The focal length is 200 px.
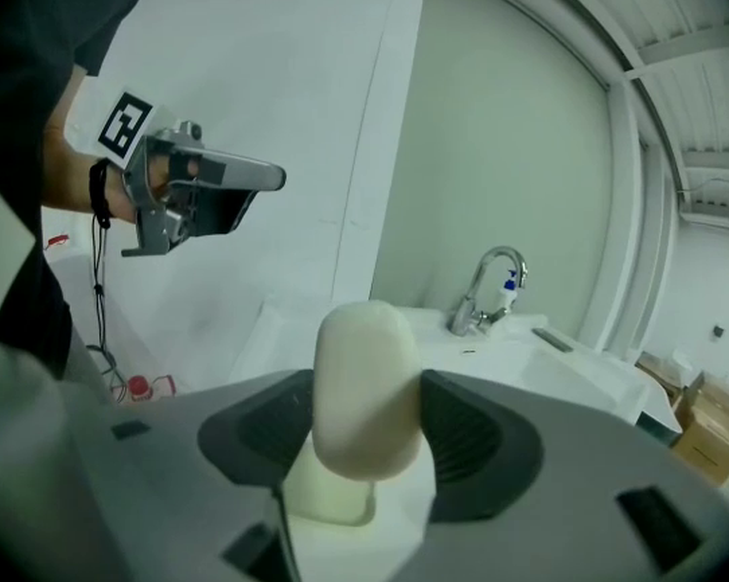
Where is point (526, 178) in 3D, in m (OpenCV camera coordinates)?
(0.710, -0.470, 0.657)

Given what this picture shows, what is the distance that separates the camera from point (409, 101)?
1.645ft

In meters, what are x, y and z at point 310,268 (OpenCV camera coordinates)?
(-0.134, -0.055, 0.484)

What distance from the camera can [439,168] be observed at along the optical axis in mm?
590

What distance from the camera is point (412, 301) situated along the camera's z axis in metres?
0.721

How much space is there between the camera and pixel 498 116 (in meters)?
0.556

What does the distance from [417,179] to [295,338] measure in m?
0.596

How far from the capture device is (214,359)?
0.520m

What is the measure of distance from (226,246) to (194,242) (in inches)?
3.72

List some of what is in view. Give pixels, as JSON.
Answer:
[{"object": "dish", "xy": [328, 492]}]

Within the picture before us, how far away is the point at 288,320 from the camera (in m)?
0.481

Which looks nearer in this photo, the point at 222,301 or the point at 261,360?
the point at 261,360

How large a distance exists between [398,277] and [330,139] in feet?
1.535

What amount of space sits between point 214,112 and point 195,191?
395mm

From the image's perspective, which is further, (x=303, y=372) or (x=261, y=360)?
(x=261, y=360)

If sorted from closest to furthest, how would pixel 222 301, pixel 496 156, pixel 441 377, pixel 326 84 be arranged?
pixel 441 377, pixel 326 84, pixel 222 301, pixel 496 156

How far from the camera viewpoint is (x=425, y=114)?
20.68 inches

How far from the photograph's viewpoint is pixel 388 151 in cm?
41.1
